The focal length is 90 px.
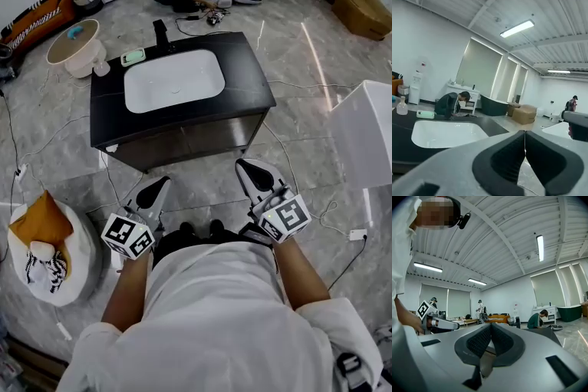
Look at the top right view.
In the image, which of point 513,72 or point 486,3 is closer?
point 486,3

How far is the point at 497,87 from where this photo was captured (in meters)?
4.224

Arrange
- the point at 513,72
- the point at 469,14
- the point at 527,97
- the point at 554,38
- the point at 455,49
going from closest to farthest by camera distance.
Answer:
the point at 554,38 < the point at 469,14 < the point at 455,49 < the point at 513,72 < the point at 527,97

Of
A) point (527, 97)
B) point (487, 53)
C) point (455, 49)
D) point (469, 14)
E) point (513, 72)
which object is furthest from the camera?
point (527, 97)

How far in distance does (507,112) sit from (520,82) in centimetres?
190.9

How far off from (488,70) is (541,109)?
3.522 metres

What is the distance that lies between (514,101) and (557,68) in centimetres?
293.6

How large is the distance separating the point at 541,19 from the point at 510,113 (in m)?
3.583

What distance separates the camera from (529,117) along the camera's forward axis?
10.838ft

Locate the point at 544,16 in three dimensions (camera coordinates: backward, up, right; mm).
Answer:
(-1334, 1871, 1066)

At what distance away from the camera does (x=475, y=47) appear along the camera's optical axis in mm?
3380

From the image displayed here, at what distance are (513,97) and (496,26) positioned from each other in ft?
11.412

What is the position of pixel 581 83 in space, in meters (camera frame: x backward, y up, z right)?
(-2.986, 0.604, 4.410)

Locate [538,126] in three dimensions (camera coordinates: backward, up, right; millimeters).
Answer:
(-3312, -1215, 1883)

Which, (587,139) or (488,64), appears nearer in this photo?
(587,139)

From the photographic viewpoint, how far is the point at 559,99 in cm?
394.3

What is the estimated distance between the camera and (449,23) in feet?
8.737

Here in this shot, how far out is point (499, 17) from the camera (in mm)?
1688

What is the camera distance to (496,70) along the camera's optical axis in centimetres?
409.6

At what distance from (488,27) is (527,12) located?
5.330 feet

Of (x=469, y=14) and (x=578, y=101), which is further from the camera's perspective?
(x=578, y=101)

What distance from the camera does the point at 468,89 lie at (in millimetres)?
3178

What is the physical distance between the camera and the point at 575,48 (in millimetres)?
1738
